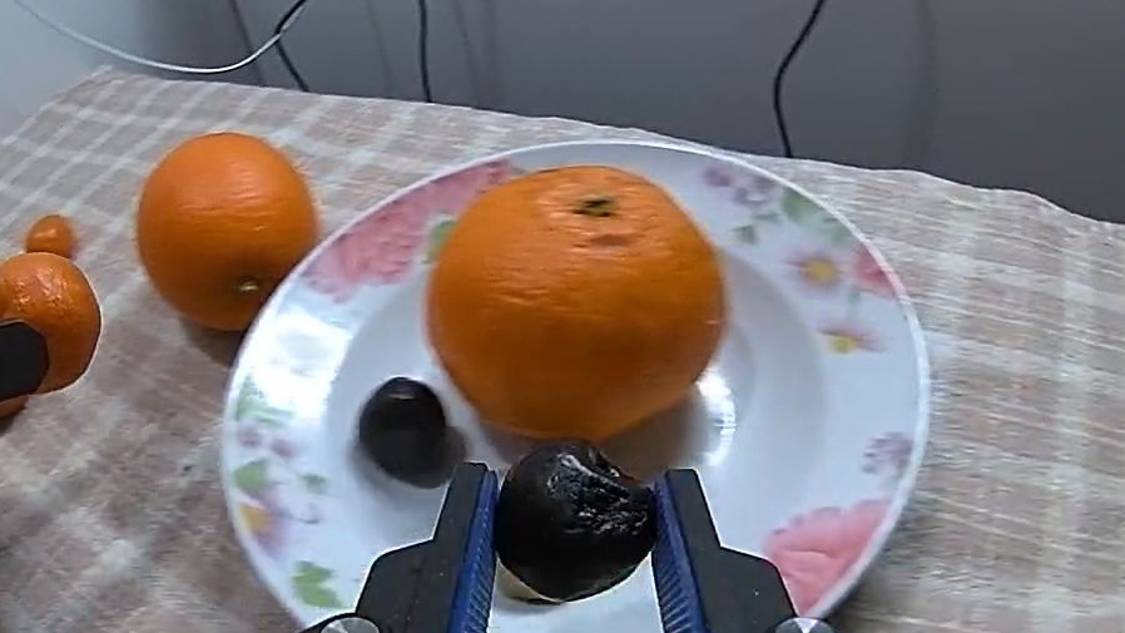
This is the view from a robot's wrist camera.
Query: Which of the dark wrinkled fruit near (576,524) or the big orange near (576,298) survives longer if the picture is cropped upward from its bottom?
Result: the big orange
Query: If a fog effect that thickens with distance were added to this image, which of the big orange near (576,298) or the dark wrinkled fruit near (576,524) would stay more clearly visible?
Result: the dark wrinkled fruit
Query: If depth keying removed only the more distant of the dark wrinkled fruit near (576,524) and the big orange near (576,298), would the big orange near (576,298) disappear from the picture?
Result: yes
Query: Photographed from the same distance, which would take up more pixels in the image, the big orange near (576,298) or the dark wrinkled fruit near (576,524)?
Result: the big orange
